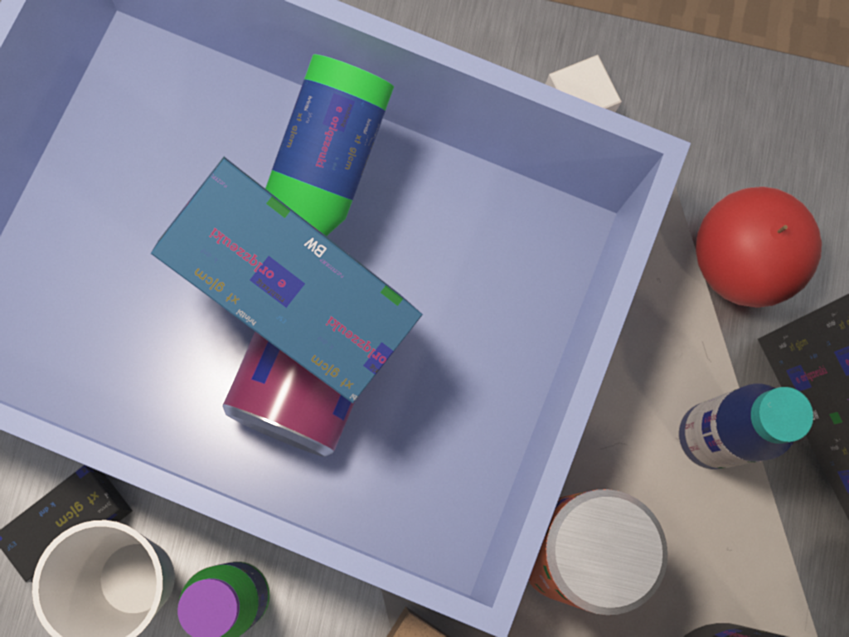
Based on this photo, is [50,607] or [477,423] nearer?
[50,607]

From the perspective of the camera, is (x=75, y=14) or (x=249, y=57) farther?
(x=249, y=57)

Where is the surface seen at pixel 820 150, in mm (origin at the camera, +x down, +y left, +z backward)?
(-119, -281, -751)

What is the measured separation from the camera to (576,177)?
27.44 inches

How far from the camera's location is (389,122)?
73.3 centimetres

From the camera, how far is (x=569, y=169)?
2.265ft

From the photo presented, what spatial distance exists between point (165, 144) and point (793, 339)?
434 mm

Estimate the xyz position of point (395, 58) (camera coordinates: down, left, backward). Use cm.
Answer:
(-15.6, 1.7, -63.5)

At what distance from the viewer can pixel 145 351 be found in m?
0.692

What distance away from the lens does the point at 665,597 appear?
2.238 ft

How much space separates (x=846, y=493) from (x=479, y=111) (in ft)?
1.119

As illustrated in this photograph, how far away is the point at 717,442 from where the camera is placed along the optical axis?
2.081ft

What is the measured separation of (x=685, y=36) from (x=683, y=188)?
11.6cm

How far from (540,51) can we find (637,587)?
386 millimetres

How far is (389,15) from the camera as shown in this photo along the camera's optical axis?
75.3cm

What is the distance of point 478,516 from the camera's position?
68.3 cm

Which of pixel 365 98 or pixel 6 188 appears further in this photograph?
pixel 6 188
